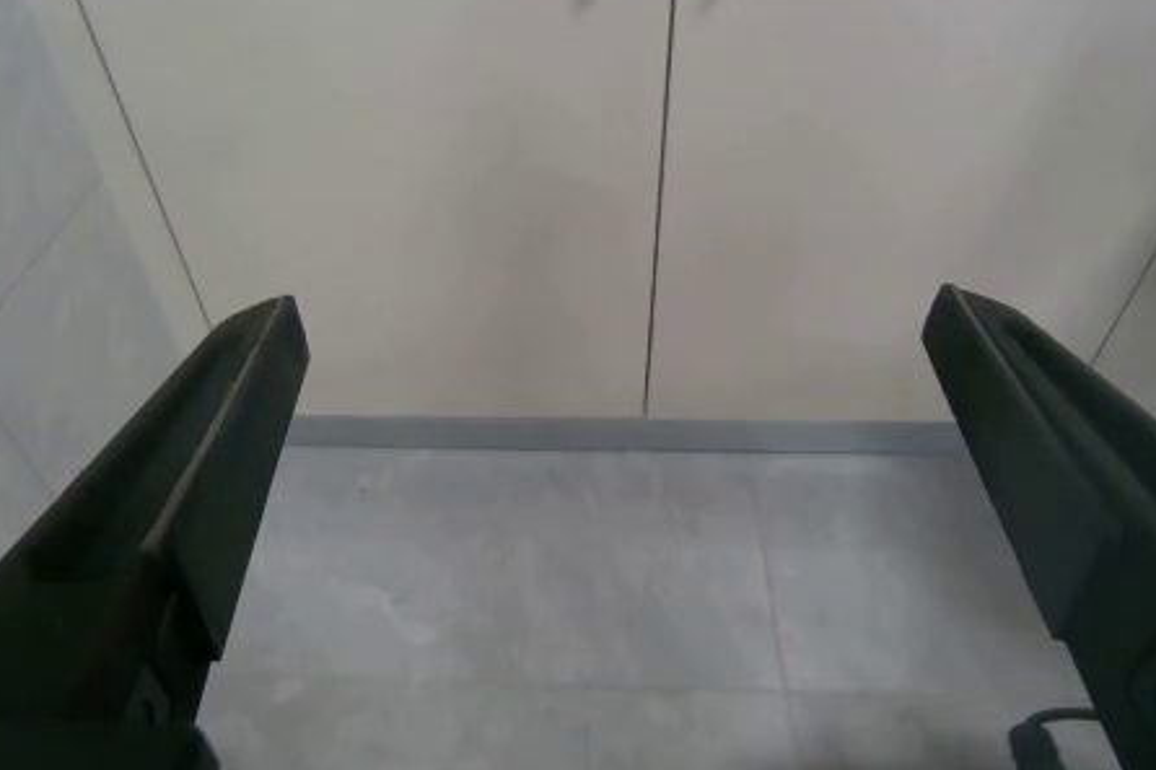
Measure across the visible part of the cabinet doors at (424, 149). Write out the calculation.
True size ≈ 39.7 cm
Opposite edges: (141, 149), (659, 149)
Size in pixels = 659 - 141 = 518 px
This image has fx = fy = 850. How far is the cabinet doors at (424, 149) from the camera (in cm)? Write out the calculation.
Distance = focal length · true size / size in pixels = 850 · 39.7 / 518 = 65.1 cm
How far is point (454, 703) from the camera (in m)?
0.788
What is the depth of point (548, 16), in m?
0.572
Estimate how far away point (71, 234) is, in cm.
62.6
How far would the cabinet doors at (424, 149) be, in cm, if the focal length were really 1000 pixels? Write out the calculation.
Distance = focal length · true size / size in pixels = 1000 · 39.7 / 518 = 76.6 cm
